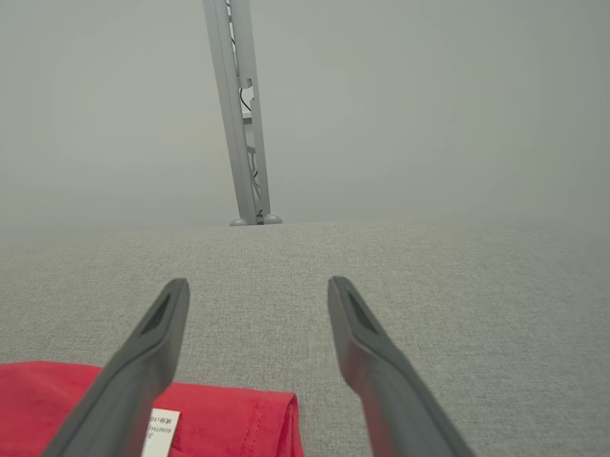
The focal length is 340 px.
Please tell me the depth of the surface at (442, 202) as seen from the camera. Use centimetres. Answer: 72.0 centimetres from the camera.
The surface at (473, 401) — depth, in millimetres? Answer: Roughly 200 millimetres from the viewpoint.
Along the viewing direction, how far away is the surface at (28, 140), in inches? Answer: Its depth is about 25.1 inches.
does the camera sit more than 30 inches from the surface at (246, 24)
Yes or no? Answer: no
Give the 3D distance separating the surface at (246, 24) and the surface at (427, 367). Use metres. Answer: Close to 0.577 metres.
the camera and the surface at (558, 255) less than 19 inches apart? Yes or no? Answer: yes
